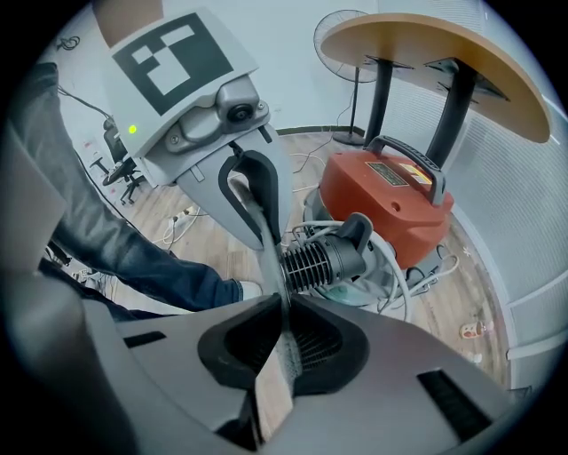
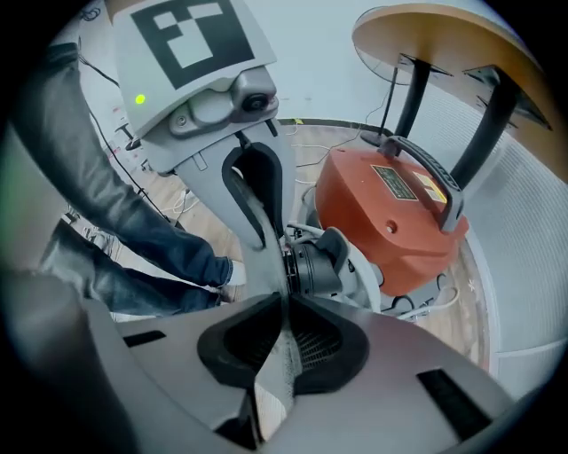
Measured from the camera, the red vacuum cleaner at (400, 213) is 10.6 centimetres away.
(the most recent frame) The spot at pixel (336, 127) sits 136.3 centimetres from the camera.
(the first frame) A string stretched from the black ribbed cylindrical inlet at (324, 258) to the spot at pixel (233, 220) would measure 9.6 centimetres.
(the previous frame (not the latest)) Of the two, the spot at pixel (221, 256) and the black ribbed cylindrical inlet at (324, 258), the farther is the spot at pixel (221, 256).
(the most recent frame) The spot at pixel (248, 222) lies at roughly 10.8 centimetres from the camera.
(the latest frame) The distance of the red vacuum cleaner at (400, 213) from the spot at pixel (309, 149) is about 113.1 centimetres.
